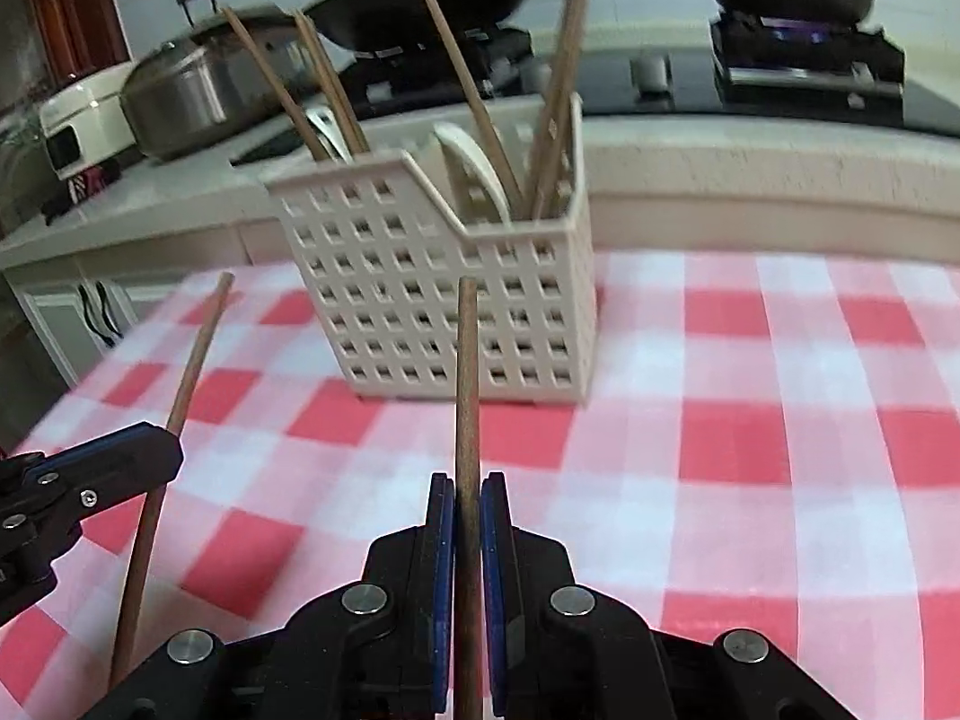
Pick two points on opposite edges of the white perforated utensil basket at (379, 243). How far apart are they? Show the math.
Actual size ≈ 16.1 cm
Edge pixels: (420, 115), (445, 398)
Apparent size = √((445 − 420)² + (398 − 115)²) = 284 px
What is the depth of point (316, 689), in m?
0.060
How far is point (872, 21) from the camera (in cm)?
60.5
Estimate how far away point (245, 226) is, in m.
0.540
